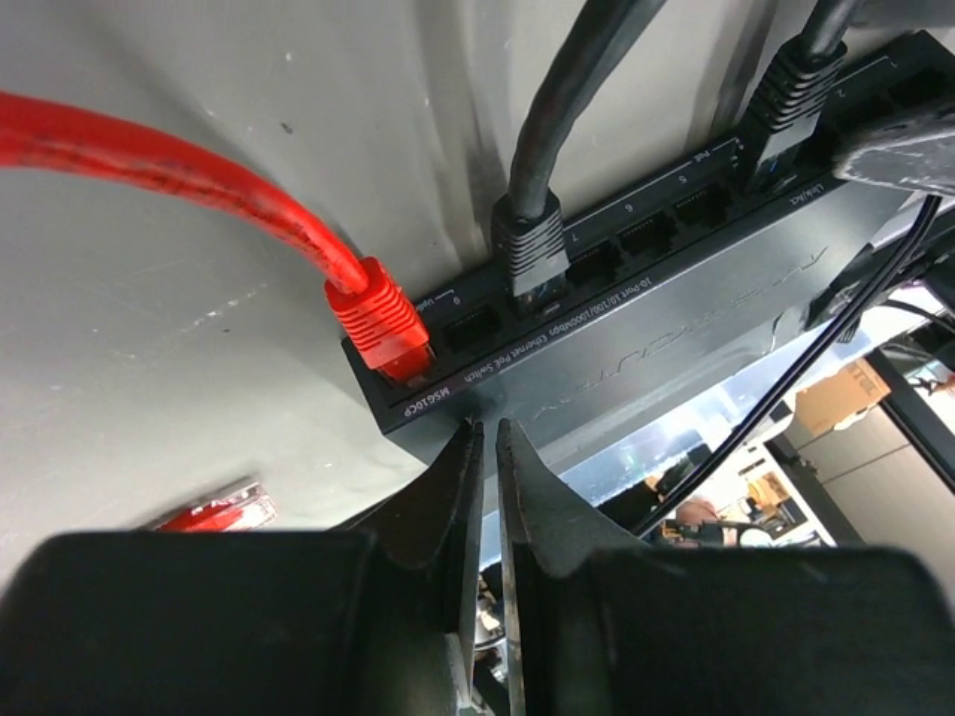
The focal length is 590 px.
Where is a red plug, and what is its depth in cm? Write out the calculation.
Pixel: (381, 319)
Opposite edges: (350, 341), (411, 303)
Size in pixels = √((411 − 350)² + (341 − 303)²) = 72 px
Real size ≈ 1.3 cm
Distance = focal length × real size ÷ size in pixels = 590 × 1.3 ÷ 72 = 10.7 cm
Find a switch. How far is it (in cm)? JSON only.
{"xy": [672, 319], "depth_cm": 15.0}
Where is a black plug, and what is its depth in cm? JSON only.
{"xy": [530, 246], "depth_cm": 10.2}
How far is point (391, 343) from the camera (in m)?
0.11
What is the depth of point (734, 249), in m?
0.13
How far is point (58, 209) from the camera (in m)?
0.07
